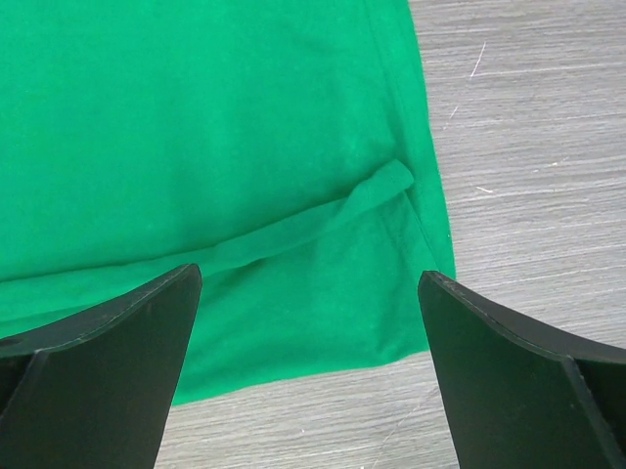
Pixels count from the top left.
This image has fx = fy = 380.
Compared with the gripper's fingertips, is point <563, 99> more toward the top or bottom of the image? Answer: top
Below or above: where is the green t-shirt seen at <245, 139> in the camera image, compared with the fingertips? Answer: above
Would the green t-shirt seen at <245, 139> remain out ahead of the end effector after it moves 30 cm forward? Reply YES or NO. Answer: NO
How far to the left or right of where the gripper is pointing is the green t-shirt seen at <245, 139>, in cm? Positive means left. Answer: 4
